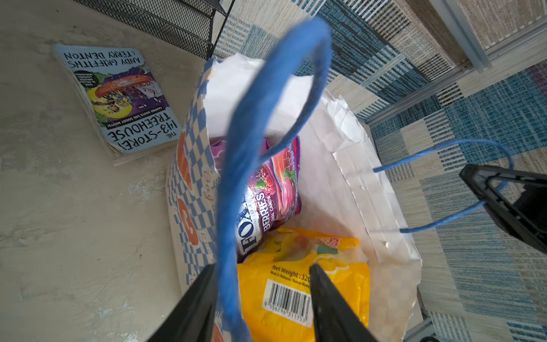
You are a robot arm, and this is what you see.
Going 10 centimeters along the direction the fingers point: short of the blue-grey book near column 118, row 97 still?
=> Yes.
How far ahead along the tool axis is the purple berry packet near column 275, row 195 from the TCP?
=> Around 15 centimeters.
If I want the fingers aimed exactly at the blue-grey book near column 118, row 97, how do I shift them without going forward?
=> Left 25 centimeters, then up 4 centimeters.
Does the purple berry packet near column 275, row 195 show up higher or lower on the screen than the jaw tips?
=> Higher.
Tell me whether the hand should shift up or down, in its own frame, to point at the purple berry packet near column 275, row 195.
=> Down.
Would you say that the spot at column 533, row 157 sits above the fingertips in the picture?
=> Yes.
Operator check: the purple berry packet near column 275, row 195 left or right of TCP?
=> Right.
